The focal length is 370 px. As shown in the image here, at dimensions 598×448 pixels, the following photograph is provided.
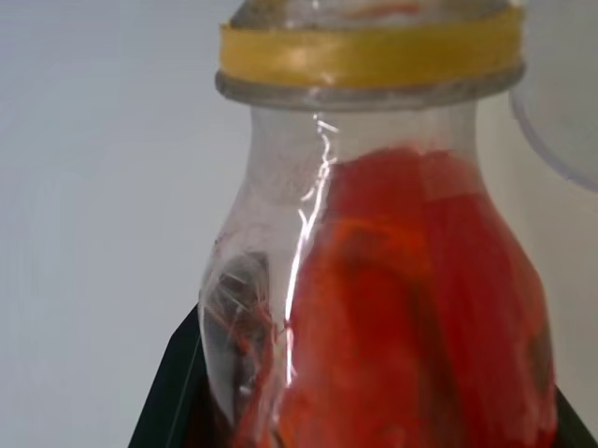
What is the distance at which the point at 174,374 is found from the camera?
0.200ft

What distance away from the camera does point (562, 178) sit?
240 millimetres

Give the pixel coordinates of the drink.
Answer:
[411,308]

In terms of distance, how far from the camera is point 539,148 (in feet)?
0.83

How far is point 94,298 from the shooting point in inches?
10.51

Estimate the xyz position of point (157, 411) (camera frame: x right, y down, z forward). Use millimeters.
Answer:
(-22, 28, 56)

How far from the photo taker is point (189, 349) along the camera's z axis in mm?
65

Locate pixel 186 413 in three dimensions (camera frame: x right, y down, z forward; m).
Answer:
(-0.017, 0.029, 0.056)

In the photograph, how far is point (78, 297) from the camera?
0.27m

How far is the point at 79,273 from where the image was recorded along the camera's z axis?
26.7cm

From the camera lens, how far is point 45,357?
260 millimetres
